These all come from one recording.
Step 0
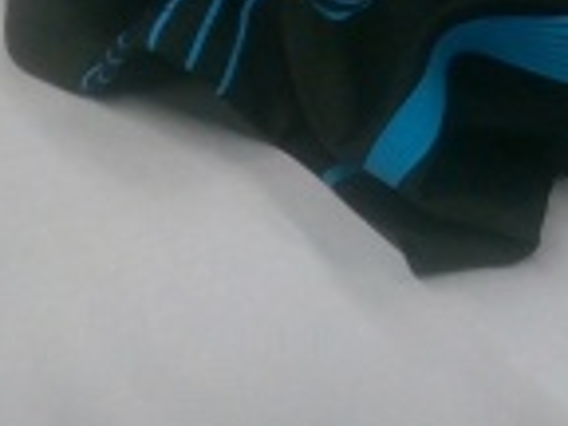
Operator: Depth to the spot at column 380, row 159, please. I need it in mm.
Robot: 186 millimeters
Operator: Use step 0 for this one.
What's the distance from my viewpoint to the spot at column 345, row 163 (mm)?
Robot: 195 millimeters
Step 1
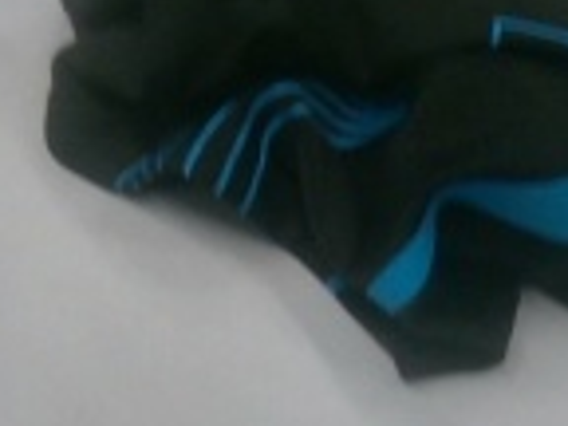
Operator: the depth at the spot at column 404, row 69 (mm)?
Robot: 237 millimeters
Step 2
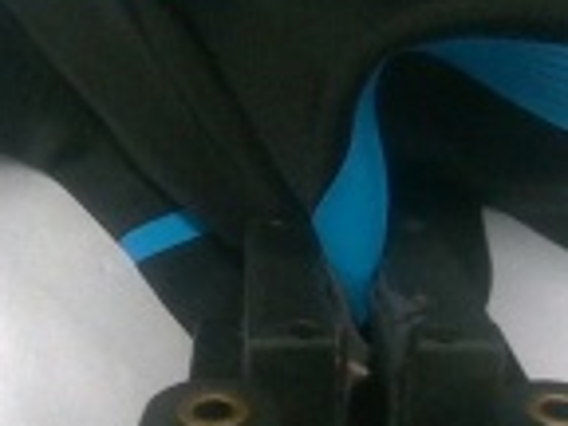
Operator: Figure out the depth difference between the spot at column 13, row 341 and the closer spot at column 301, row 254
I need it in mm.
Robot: 22 millimeters
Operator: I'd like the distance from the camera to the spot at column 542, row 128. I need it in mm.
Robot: 90 millimeters
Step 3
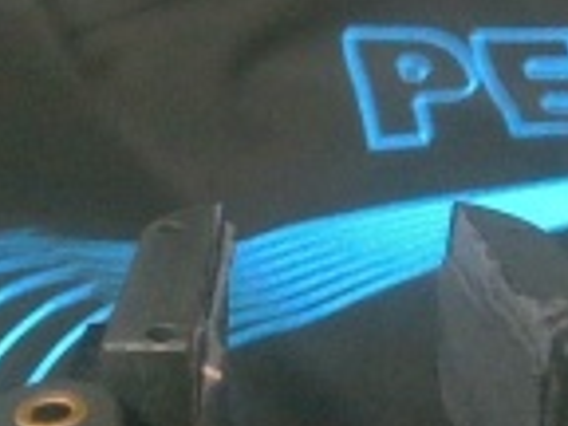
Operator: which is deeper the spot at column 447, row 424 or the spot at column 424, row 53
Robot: the spot at column 424, row 53
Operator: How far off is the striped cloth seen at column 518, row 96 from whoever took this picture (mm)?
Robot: 226 millimeters
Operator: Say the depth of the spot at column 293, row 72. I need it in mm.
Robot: 230 millimeters
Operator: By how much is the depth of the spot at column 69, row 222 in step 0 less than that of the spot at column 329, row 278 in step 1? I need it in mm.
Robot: 49 millimeters
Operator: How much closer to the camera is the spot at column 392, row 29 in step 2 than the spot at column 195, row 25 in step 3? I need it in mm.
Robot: 161 millimeters
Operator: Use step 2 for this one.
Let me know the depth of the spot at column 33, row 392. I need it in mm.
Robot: 111 millimeters
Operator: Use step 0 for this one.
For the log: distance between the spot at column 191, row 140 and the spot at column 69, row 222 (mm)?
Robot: 43 millimeters
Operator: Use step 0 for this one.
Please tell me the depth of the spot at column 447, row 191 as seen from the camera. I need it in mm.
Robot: 192 millimeters
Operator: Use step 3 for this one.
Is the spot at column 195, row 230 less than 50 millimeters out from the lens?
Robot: no
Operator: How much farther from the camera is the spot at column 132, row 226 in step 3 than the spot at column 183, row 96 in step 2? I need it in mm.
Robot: 100 millimeters
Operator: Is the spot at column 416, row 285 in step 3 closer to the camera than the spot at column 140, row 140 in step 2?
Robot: no
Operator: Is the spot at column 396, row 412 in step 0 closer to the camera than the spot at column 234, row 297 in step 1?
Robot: yes
